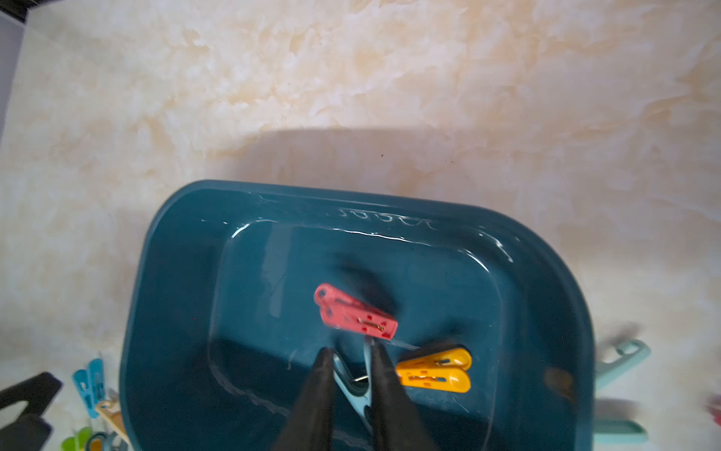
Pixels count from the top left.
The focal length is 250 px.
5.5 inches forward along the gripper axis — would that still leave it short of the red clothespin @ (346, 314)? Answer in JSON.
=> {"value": false}
